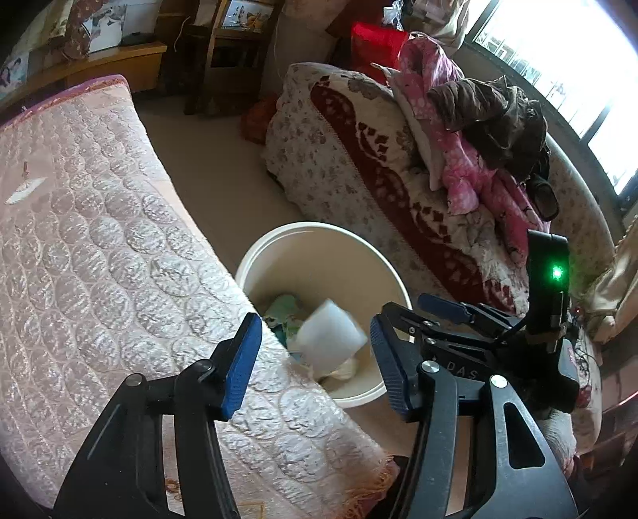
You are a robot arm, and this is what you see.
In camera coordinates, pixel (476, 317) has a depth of 0.191 metres.
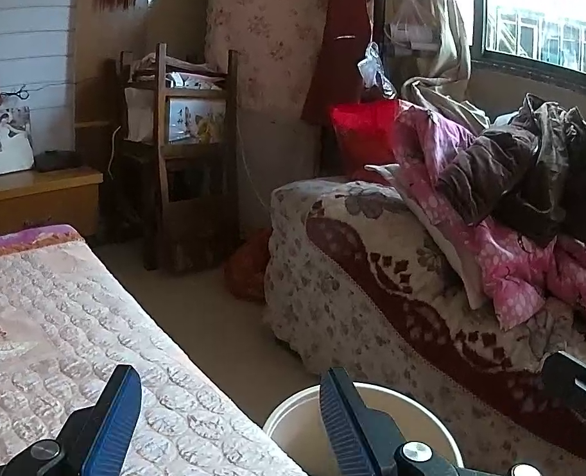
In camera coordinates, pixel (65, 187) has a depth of 1.315 metres.
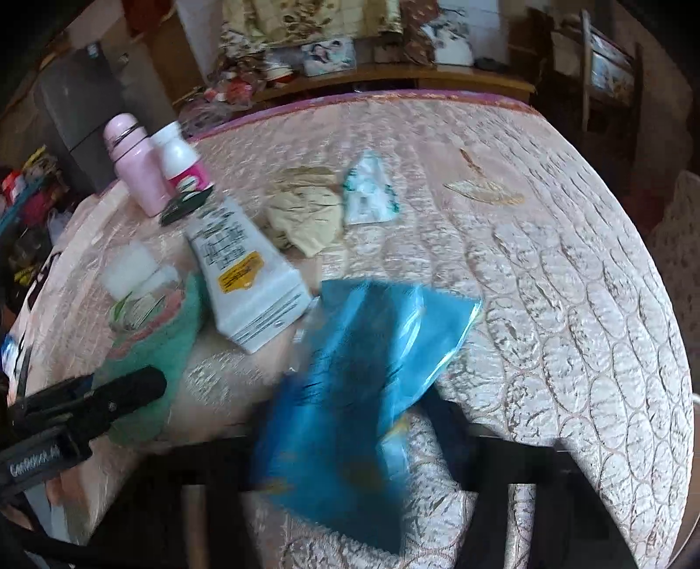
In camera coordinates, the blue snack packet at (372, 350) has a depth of 0.098 metres.
